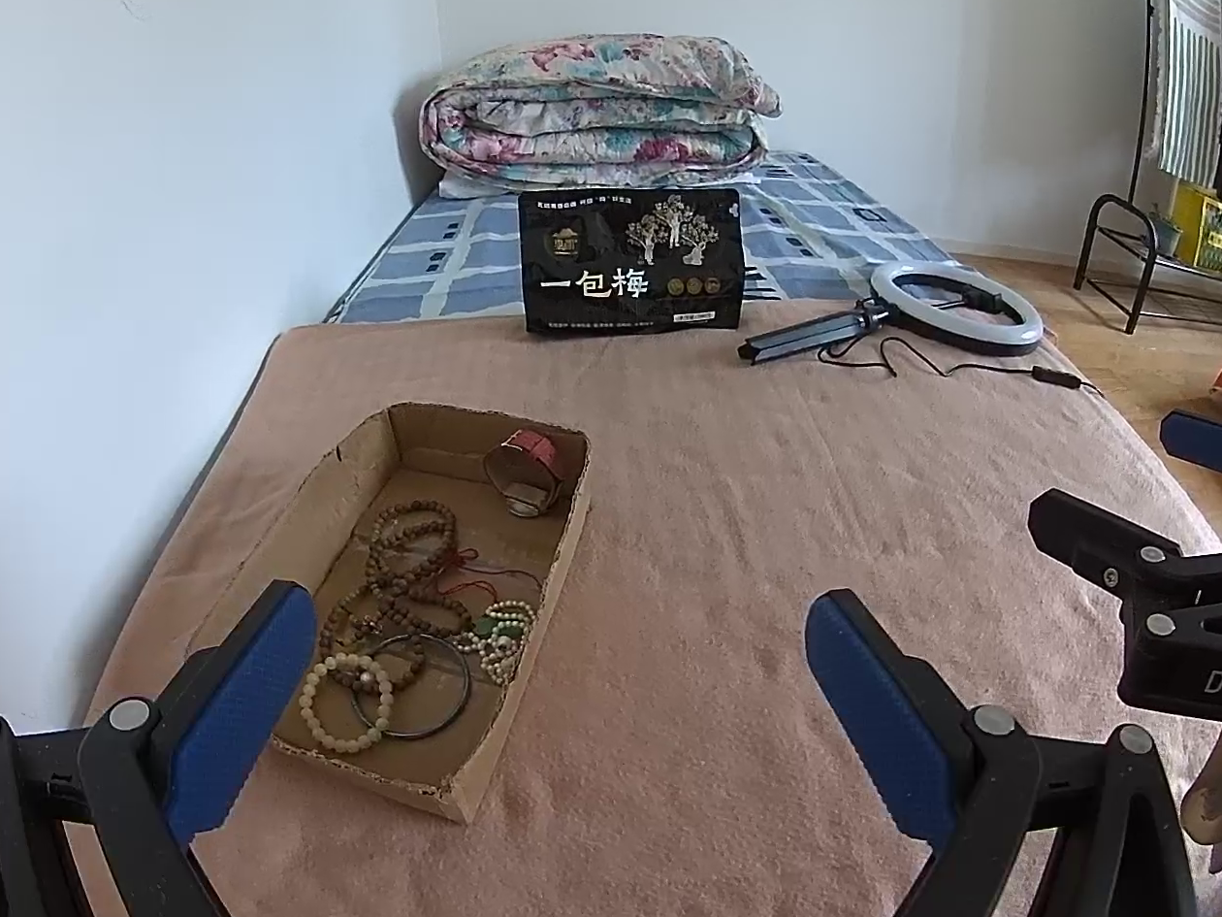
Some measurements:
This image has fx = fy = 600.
The real-world width of the black snack bag is close to 14.9 cm.
Of the red-strapped watch and the pink blanket seen at (x=685, y=839), nearest the camera position is the pink blanket.
From the lens, the shallow cardboard box seen at (x=404, y=453) is about 46.3 cm away.
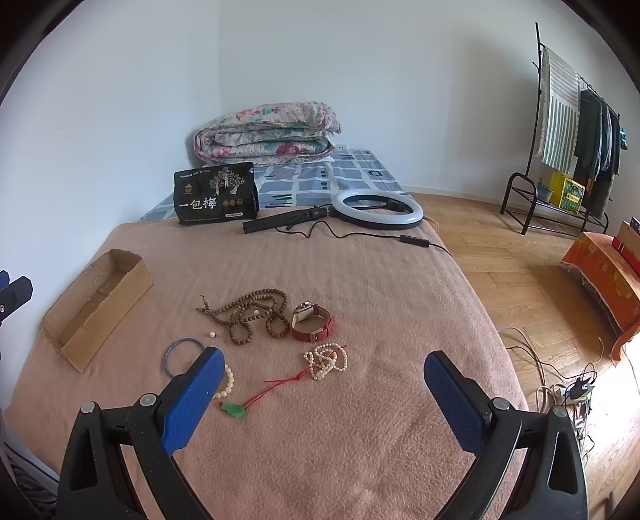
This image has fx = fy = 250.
The real-world width of the red-strap watch is close to 6.1 cm.
Of the red-strap watch and the green pendant, nearest the camera position is the green pendant.
From the lens, the pink blanket seen at (x=363, y=443) is about 21.9 cm away.
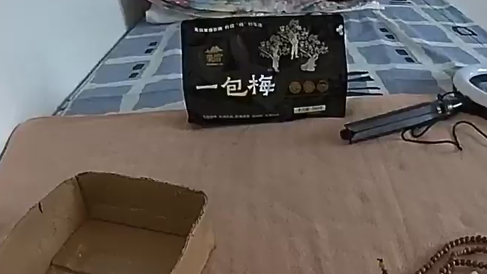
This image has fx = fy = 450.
Of the black snack bag and the cardboard box seen at (x=129, y=243), nearest the camera position is the cardboard box.
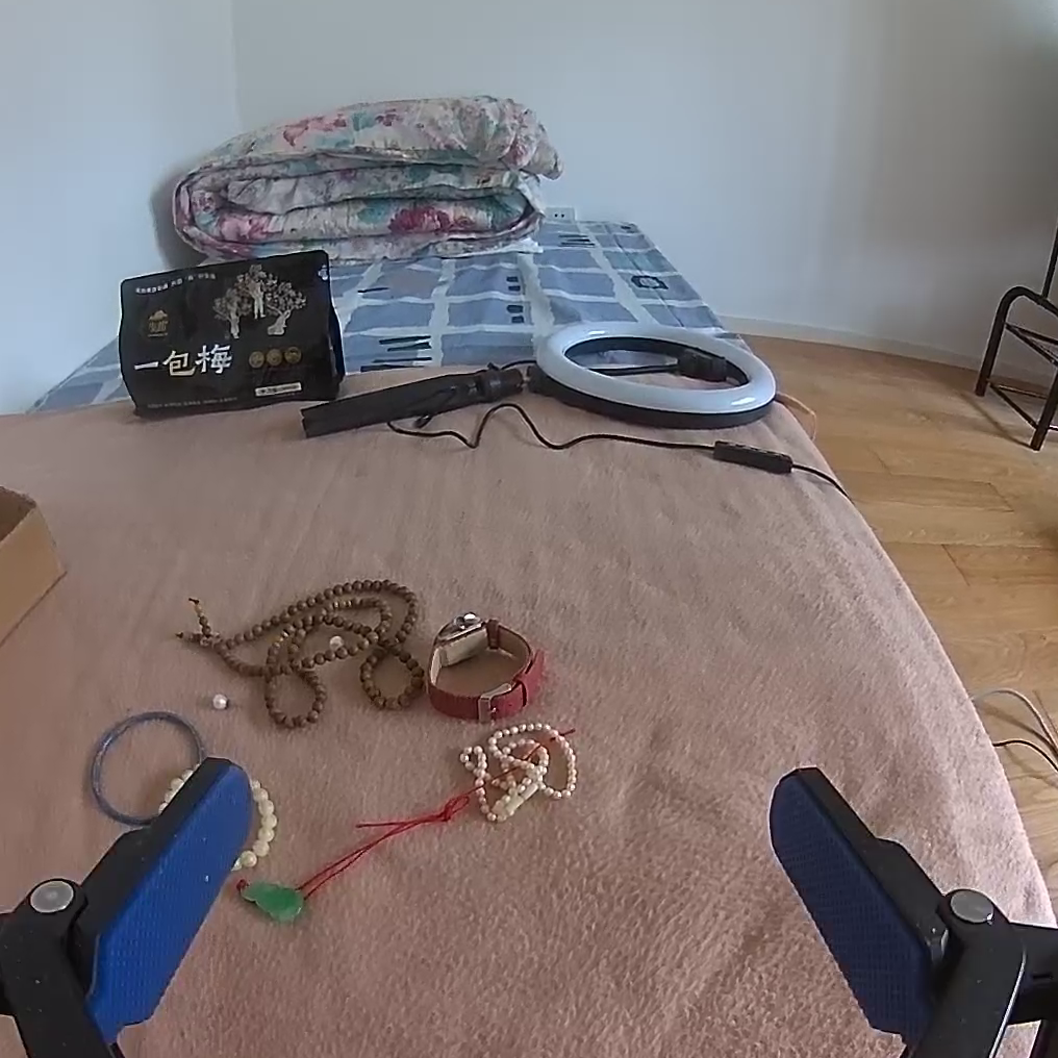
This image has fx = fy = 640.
Of the red-strap watch and the pink blanket seen at (x=595, y=1000), nearest the camera position is the pink blanket.
